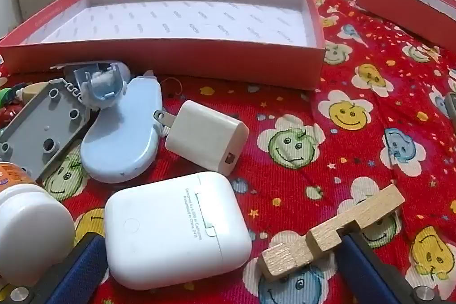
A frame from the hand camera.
Pushing the white earbud case at (176, 225) to the empty red box at (160, 54) moves it, in depth from the camera, farther
Since the grey plastic plate at (43, 131) won't move, the light blue case at (124, 141) must go to the left in the image to meet it.
Which way the white-capped orange bottle moves to reach the white earbud case at (176, 225), left or right in the image: right.
Relative to the light blue case at (124, 141), the empty red box at (160, 54) is, in the camera's directions, 8 mm to the right, 58 mm up and 36 mm forward.
Vertical direction in the photo, the box lid to the white-capped orange bottle: down.
Pushing the white earbud case at (176, 225) to the grey plastic plate at (43, 131) moves it, in depth from the camera, farther
Along the camera's depth axis, the box lid relative to the white-capped orange bottle is farther.
